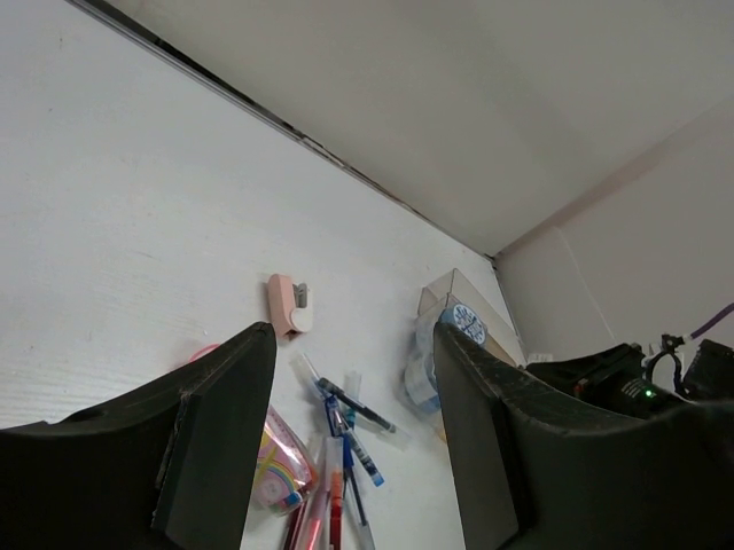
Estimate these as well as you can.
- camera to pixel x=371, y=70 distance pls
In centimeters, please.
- 60.6 centimeters, roughly.
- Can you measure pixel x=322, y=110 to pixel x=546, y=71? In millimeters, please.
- They're about 337 millimeters apart.
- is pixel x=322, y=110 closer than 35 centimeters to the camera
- nope
